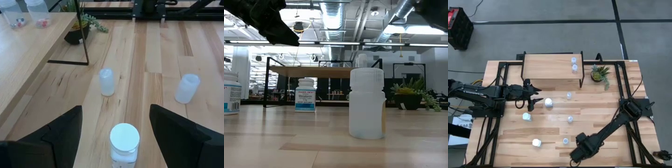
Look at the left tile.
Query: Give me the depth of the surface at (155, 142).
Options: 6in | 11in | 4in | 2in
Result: 11in
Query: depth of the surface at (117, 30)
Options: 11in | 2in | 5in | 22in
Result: 22in
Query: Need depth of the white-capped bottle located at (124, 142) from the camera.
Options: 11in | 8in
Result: 8in
